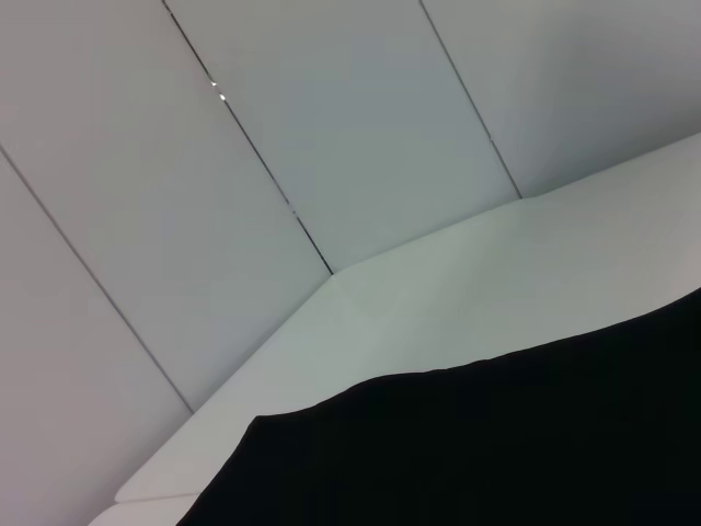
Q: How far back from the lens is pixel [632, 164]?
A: Pixel [632, 164] is at a depth of 87.9cm.
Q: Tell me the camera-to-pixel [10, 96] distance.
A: The estimated depth of pixel [10, 96] from the camera is 89.4cm.
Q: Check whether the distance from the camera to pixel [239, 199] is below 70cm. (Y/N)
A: N
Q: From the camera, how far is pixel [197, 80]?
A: The depth of pixel [197, 80] is 112.5cm.
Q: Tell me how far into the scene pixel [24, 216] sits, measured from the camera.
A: In this image, the depth of pixel [24, 216] is roughly 88.2cm.
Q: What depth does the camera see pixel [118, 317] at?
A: Pixel [118, 317] appears at a camera distance of 94.9cm.
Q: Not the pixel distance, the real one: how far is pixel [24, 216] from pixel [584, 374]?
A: The 3D distance between pixel [24, 216] and pixel [584, 374] comes to 73.7cm.
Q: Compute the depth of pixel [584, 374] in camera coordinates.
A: In this image, the depth of pixel [584, 374] is roughly 48.1cm.
